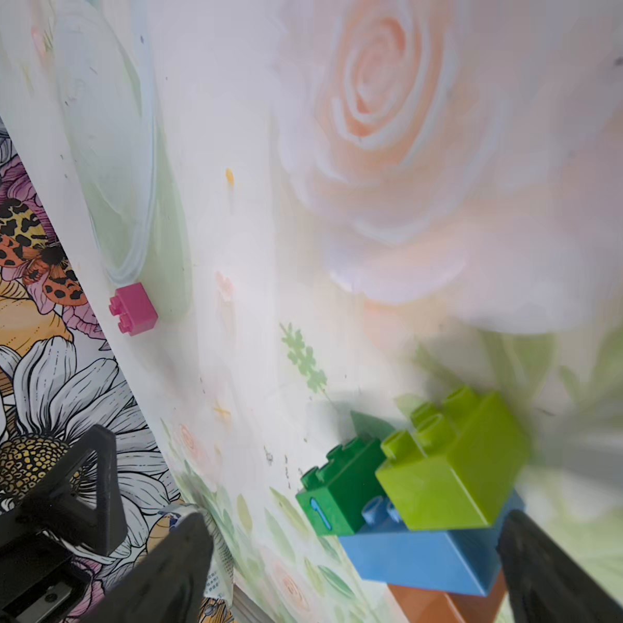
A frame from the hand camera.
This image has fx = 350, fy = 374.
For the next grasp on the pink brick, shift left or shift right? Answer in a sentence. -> For the pink brick, it's left.
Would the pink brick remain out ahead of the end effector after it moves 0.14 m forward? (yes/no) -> yes
